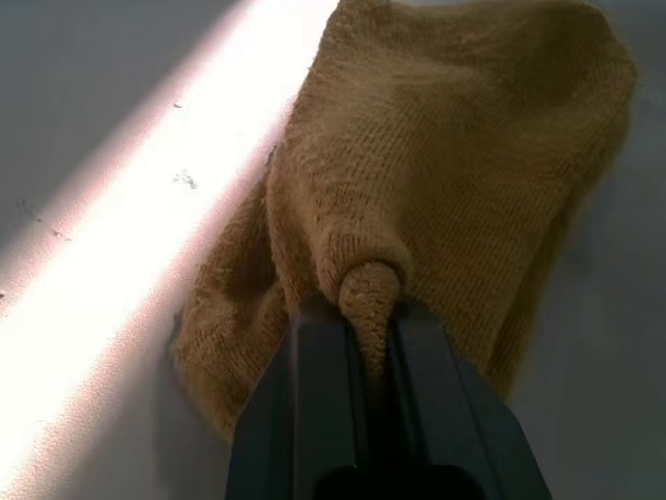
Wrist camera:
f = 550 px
What's the distance between the spot at (169, 436) and the spot at (65, 11)?
1) 72.4 centimetres 2) 34.2 centimetres 3) 16.2 centimetres
Answer: 3
Looking at this photo, what's the depth of the spot at (396, 398)?
1) 4.0 centimetres 2) 12.4 centimetres 3) 7.0 centimetres
Answer: 3
Estimate the camera's range to the spot at (93, 119).
1) 15.8 centimetres 2) 40.2 centimetres 3) 25.2 centimetres 4) 64.1 centimetres
Answer: 1
Give me the depth of the spot at (76, 264).
1) 12.7 centimetres 2) 60.1 centimetres 3) 131.1 centimetres 4) 27.6 centimetres
Answer: 1
Work out how far the spot at (169, 436) is from the camera's viewpoint.
1) 39.8 centimetres 2) 20.2 centimetres 3) 10.3 centimetres
Answer: 3
Find which of the spot at (65, 11) and the spot at (108, 376) lies farther from the camera.
1) the spot at (65, 11) 2) the spot at (108, 376)
Answer: 1
